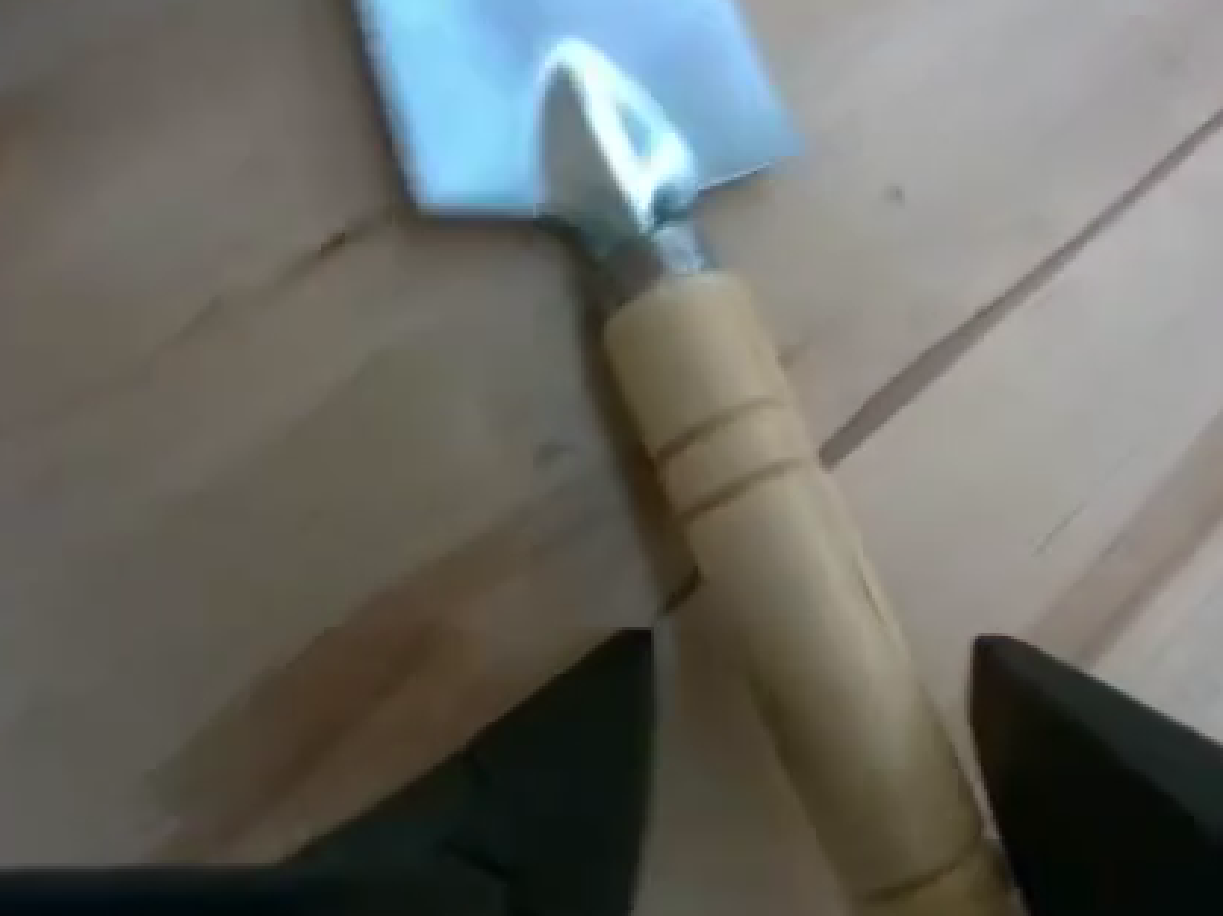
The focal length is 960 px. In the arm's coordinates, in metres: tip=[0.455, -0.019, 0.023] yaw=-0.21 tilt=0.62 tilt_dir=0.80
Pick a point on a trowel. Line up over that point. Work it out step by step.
Trowel: pixel (767, 528)
Going straight down, the gripper lands at: (818, 673)
Offset right in the image ≈ -0.009 m
Offset up in the image ≈ 0.015 m
Image right, in the arm's axes = (cos(yaw), sin(yaw)) = (cos(-0.21), sin(-0.21)) = (0.978, -0.208)
Image up, in the arm's axes = (-sin(yaw), cos(yaw)) = (0.208, 0.978)
Move = offset right × image right + offset up × image up = -0.009 × (0.978, -0.208) + 0.015 × (0.208, 0.978) = (-0.006, 0.017) m
Goal = tip + move = (0.455, -0.019) + (-0.006, 0.017) = (0.449, -0.002) m
Length of the move = √((-0.006)² + 0.017²) = 0.018 m
Lined up already (within 0.02 m)? 0.018 < 0.02, so yes
